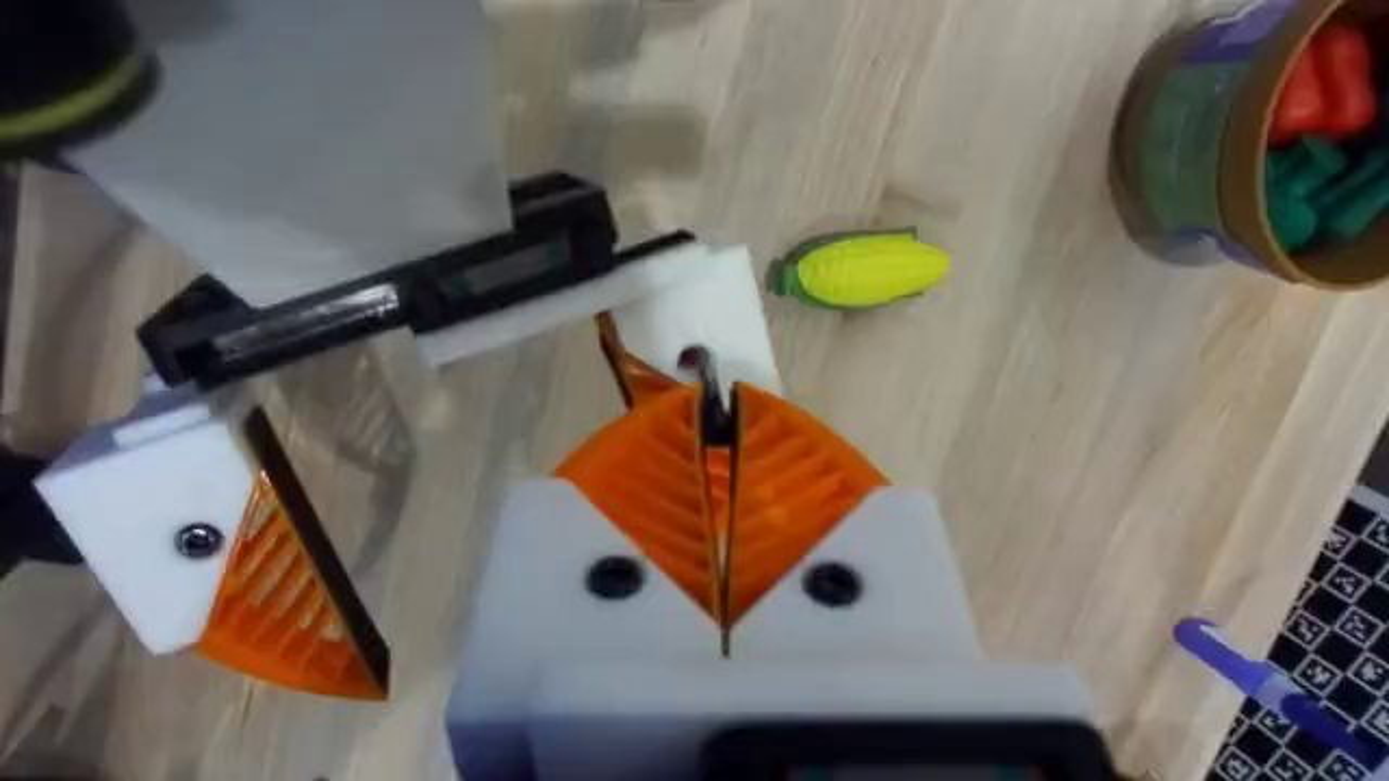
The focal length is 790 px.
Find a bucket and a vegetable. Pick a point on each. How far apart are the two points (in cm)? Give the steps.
Bucket: pixel (1183, 161), depth ≈ 38.3 cm
Vegetable: pixel (862, 270), depth ≈ 38.1 cm
Difference across the image ≈ 16.5 cm
Depth difference = 38.3 - 38.1 = 0.2 cm
Total distance = √(difference across the image² + depth difference²) = √(16.5² + 0.2²) = 16.5 cm
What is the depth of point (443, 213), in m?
0.159
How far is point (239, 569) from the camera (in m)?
0.200
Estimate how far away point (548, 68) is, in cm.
34.9
